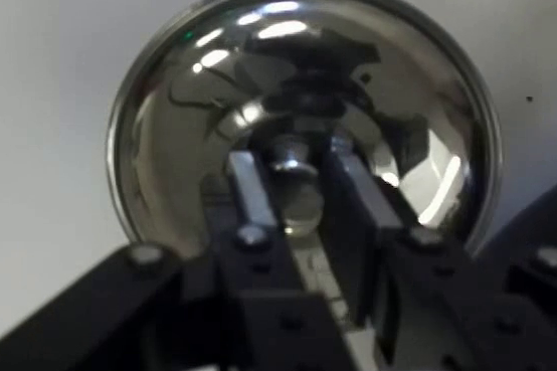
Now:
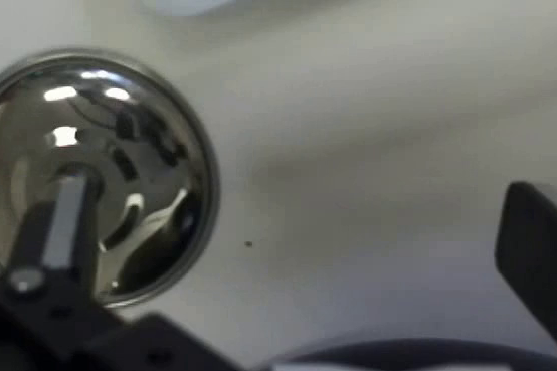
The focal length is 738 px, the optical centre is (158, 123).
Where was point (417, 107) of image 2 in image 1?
out of view
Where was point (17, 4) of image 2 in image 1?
out of view
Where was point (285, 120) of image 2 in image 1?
out of view
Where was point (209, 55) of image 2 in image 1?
out of view
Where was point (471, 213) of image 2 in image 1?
out of view
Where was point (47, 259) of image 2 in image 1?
on the gripper
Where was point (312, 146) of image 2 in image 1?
out of view
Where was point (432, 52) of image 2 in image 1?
out of view
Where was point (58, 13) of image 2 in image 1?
out of view
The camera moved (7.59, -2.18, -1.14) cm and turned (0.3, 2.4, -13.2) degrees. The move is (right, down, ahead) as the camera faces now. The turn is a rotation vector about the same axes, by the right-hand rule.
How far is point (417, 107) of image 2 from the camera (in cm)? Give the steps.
Match in image 1: out of view, so can't triangulate
Depth ≈ 23.4 cm
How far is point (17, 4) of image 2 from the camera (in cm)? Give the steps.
Match in image 1: out of view, so can't triangulate
Depth ≈ 24.7 cm
